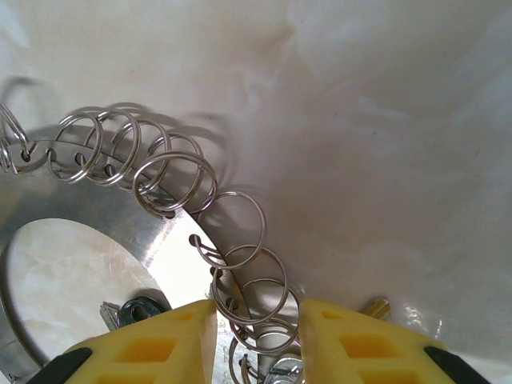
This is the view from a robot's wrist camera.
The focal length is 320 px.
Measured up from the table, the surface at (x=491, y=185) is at 0.0 cm.
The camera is 8.6 cm above the table.
